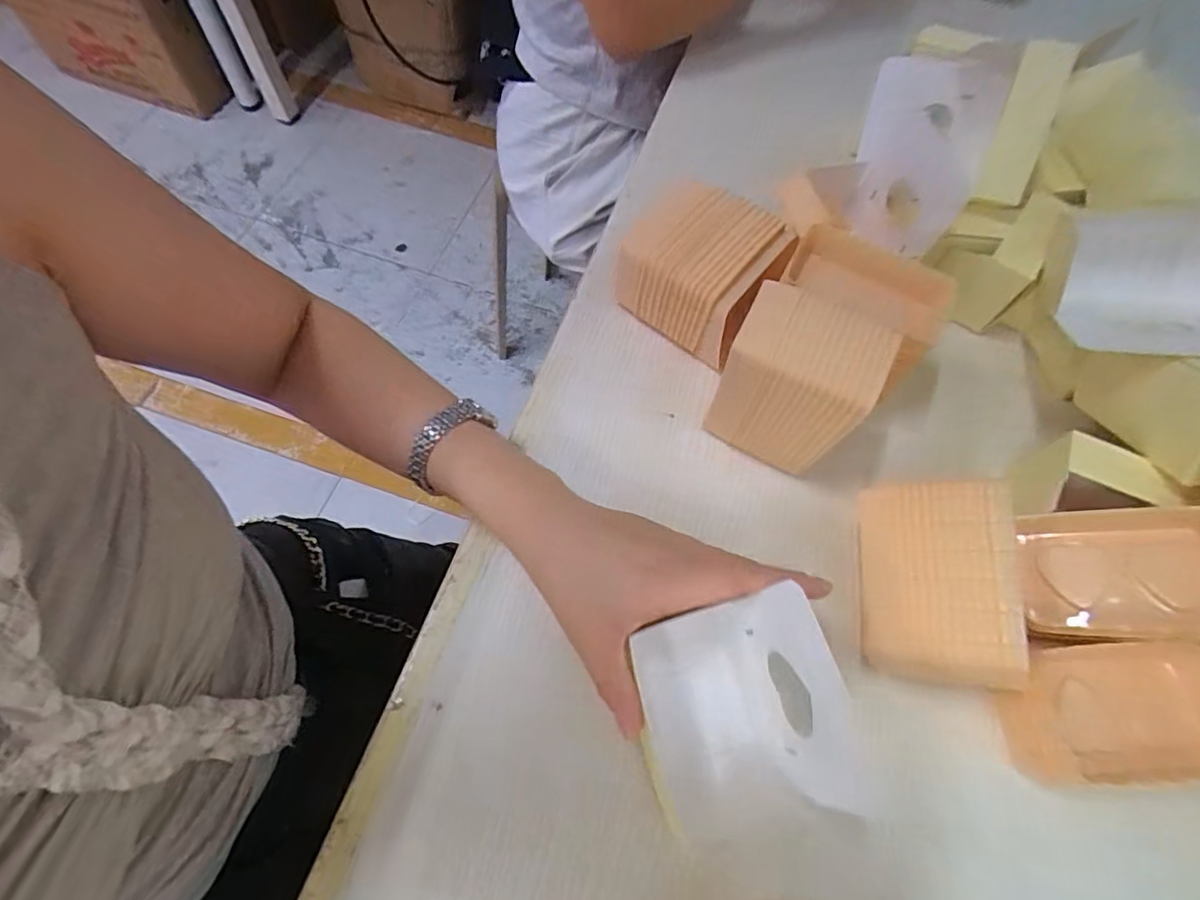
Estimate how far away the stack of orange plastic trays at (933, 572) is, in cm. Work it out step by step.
Endpoints: (942, 481), (942, 684)
Physical size ≈ 11.0 cm
Size in pixels = 684 - 481 = 203 px
Focal length ≈ 580 px
Depth = focal length × physical size / size in pixels = 580 × 11.0 / 203 = 31.4 cm
